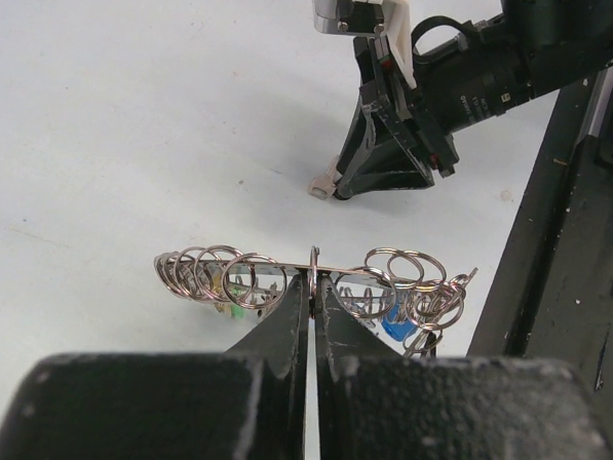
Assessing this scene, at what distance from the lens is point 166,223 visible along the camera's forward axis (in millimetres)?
371

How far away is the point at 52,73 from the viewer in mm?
439

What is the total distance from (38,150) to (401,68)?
14.24 inches

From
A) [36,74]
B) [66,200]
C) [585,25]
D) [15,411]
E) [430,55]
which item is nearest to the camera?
[15,411]

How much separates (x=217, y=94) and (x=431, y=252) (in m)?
0.274

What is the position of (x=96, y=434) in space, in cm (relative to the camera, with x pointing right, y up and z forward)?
(-1.7, -1.6, 3.1)

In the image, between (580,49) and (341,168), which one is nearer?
(580,49)

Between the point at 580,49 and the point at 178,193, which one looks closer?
the point at 580,49

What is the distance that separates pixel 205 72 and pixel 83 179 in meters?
0.170

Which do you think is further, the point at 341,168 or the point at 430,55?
the point at 341,168

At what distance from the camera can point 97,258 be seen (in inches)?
14.10

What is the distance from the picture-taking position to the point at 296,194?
1.256 feet

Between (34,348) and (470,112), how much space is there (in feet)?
1.241

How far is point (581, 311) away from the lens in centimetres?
33.7

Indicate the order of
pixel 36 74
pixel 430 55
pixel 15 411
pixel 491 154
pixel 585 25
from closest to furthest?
1. pixel 15 411
2. pixel 585 25
3. pixel 430 55
4. pixel 491 154
5. pixel 36 74

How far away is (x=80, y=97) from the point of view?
1.401 feet

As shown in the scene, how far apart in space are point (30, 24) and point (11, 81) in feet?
0.272

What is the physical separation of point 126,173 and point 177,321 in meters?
0.158

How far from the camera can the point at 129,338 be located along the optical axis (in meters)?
0.331

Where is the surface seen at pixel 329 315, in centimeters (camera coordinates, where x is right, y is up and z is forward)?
(0.6, -2.2, 10.2)

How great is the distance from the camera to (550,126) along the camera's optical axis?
0.424m

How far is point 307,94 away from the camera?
0.430 m

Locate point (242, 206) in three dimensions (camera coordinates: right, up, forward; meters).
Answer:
(-0.059, 0.022, 0.378)
